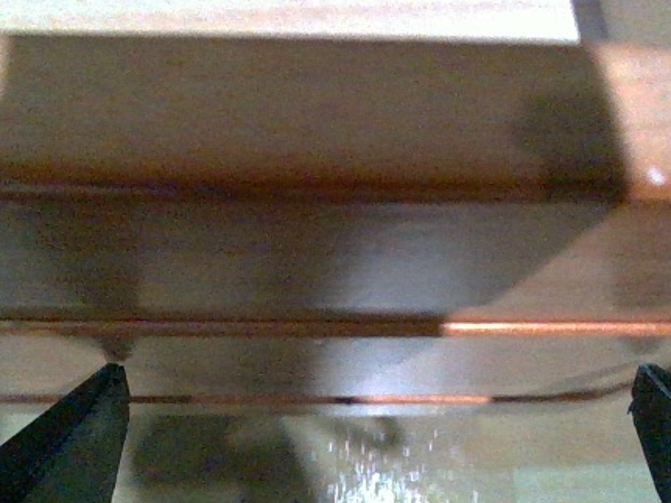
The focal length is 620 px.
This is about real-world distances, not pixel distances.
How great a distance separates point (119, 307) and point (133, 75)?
0.120 feet

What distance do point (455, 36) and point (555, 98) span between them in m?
0.14

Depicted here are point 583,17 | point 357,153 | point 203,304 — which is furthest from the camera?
point 583,17

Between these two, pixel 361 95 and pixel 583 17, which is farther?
pixel 583 17

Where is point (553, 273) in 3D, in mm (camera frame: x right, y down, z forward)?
(24, 2, 70)

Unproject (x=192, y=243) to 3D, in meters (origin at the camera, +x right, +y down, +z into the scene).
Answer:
(-0.014, -0.001, 0.062)

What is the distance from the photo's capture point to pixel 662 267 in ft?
0.23

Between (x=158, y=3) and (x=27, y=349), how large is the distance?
125 mm

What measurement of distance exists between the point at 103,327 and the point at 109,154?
41mm

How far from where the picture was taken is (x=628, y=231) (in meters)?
0.06

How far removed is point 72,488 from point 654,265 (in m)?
0.08

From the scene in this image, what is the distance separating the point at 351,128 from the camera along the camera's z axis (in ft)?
0.18

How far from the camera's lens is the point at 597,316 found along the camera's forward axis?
88 millimetres

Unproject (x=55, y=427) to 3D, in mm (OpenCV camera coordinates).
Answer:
(-37, 23, 81)

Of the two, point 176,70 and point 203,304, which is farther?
point 203,304

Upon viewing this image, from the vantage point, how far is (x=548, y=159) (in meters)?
0.05

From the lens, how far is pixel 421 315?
8.5 centimetres

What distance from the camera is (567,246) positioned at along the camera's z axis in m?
0.06

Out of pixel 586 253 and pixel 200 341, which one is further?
pixel 200 341

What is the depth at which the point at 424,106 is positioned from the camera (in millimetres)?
55

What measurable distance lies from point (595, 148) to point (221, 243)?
0.118 ft

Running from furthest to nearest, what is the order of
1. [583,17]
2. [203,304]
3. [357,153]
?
[583,17] → [203,304] → [357,153]

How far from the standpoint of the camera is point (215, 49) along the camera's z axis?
0.183 feet
